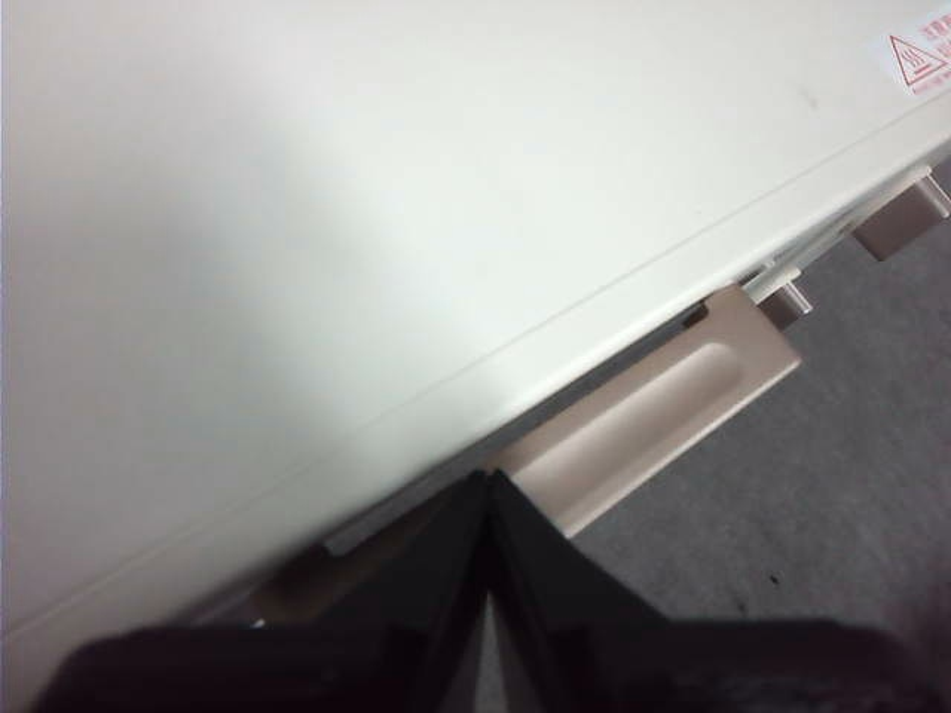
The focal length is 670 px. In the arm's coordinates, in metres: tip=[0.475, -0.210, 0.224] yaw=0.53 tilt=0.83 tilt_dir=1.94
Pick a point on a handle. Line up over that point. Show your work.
Handle: pixel (653, 415)
Where the gripper would land: (489, 523)
Error right in the image ≈ 0.039 m
Error up in the image ≈ 0.028 m
Image right, in the arm's axes = (cos(yaw), sin(yaw)) = (cos(0.53), sin(0.53)) = (0.863, 0.506)
Image up, in the arm's axes = (-sin(yaw), cos(yaw)) = (-0.506, 0.863)
Move = error right × image right + error up × image up = 0.039 × (0.863, 0.506) + 0.028 × (-0.506, 0.863) = (0.019, 0.044) m
Target = tip + move = (0.475, -0.210) + (0.019, 0.044) = (0.494, -0.166) m
Length of the move = √(0.019² + 0.044²) = 0.048 m
Lined up before moving (within 0.02 m)? 0.048 ≥ 0.02, so no
